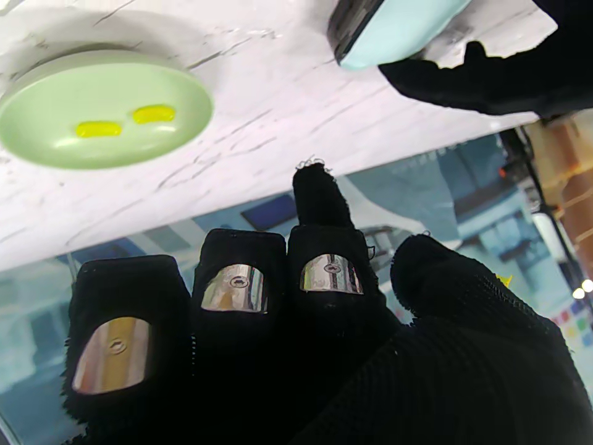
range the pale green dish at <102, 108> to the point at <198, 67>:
5.5 cm.
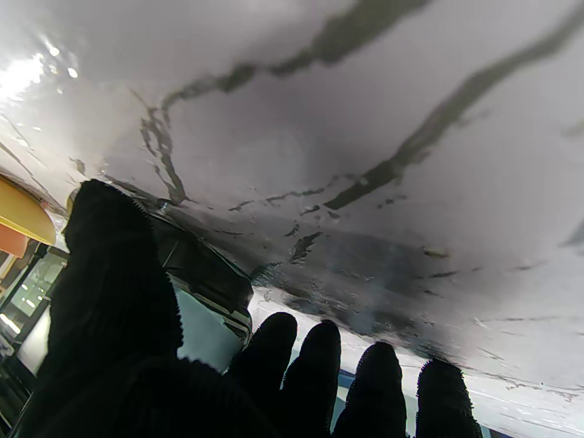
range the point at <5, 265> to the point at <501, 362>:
207.4 cm.
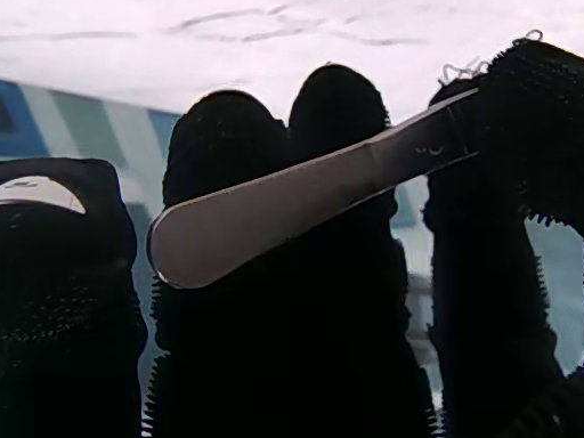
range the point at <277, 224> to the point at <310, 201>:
0.6 cm.
